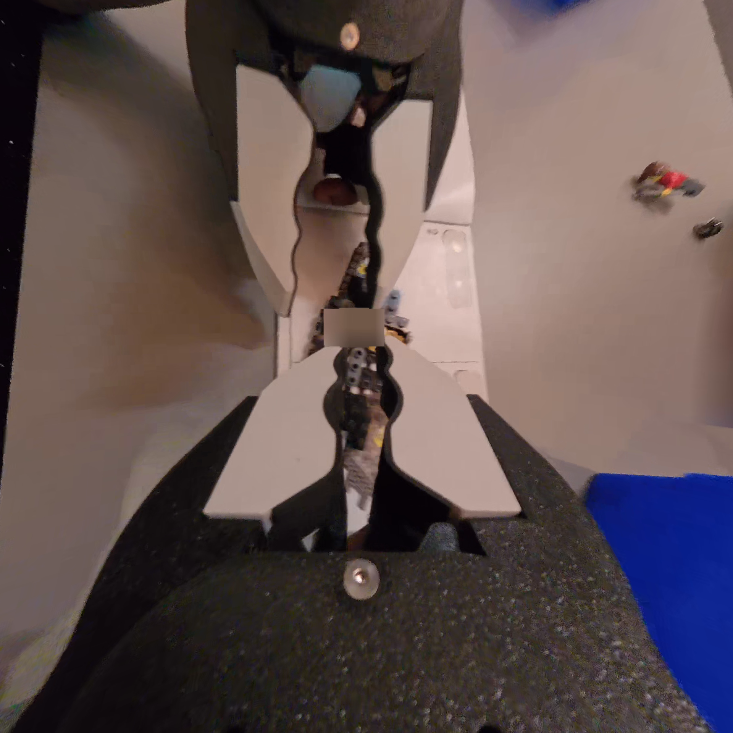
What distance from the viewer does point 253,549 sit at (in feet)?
0.197

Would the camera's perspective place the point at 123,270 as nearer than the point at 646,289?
Yes

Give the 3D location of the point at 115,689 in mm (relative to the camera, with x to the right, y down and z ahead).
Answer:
(-32, 41, 39)

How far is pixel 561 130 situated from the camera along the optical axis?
248 mm

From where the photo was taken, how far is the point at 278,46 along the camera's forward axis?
4.26 inches

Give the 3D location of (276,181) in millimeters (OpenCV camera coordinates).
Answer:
(-35, -72, 120)

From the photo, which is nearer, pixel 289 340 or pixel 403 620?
pixel 403 620

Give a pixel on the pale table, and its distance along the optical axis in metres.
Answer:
[594, 317], 0.225 metres

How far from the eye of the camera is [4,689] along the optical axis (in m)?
0.131

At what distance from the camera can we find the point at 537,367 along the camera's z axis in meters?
0.208

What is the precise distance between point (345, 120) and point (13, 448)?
223 millimetres

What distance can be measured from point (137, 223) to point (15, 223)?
0.057 m

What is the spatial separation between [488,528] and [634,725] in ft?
0.090

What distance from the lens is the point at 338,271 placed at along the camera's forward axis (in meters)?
0.190

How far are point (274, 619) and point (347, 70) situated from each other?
0.170 metres

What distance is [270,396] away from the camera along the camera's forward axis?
0.094m

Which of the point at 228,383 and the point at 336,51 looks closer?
the point at 336,51

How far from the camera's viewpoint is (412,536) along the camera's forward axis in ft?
0.563
